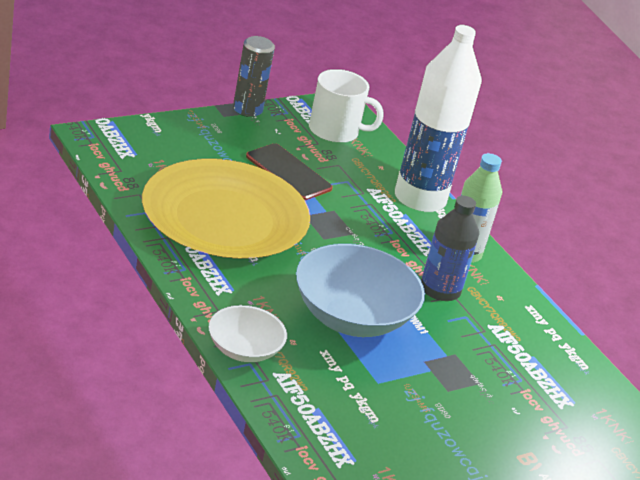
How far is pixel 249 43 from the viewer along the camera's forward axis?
2.424 metres

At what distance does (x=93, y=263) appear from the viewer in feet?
11.730

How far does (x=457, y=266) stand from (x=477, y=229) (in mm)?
62

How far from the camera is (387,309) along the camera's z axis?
2.110 metres

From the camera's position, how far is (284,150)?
7.909ft

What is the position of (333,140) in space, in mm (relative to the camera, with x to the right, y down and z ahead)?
(23, -171, 2477)

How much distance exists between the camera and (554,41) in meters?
5.067

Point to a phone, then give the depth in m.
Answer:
[289,170], 2.364 m

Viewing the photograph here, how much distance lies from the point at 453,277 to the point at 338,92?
0.518m

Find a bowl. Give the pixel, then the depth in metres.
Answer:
[247, 333], 2.014 metres

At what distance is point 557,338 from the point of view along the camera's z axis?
2143 millimetres

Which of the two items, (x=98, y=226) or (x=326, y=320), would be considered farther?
(x=98, y=226)

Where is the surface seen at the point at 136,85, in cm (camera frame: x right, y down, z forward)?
(-54.8, -46.1, 430.3)

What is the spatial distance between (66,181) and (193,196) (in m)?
1.650

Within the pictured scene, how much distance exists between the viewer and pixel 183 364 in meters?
3.333

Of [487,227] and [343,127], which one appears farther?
[343,127]

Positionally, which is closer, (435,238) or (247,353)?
(247,353)

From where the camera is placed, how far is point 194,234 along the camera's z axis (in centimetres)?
218.0

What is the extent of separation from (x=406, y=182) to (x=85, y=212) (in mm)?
1588
